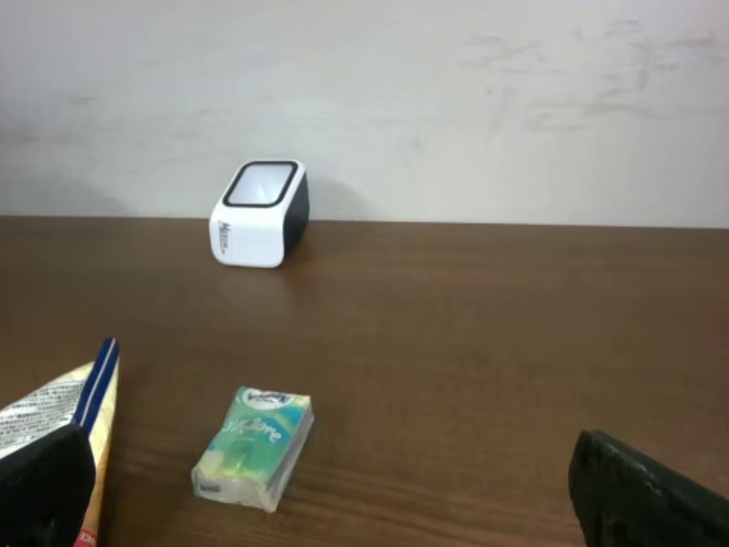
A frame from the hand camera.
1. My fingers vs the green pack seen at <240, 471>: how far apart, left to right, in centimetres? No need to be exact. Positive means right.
-5
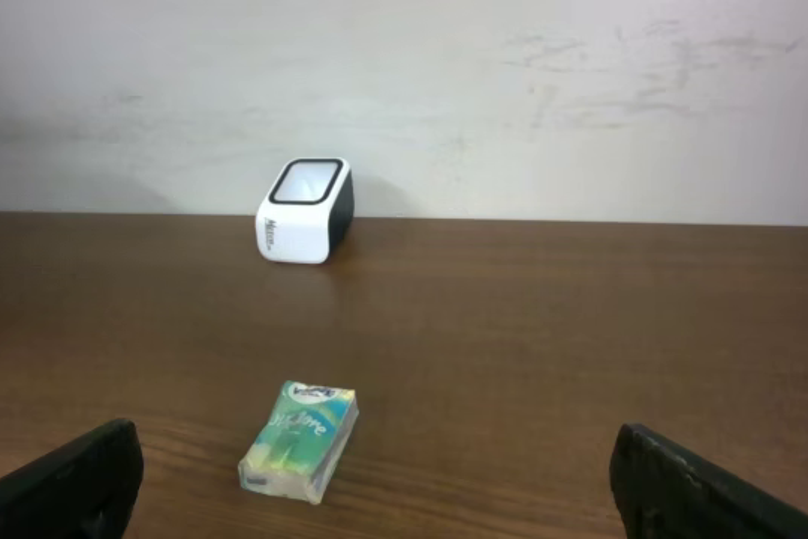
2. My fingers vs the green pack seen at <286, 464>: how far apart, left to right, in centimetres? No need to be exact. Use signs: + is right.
-5
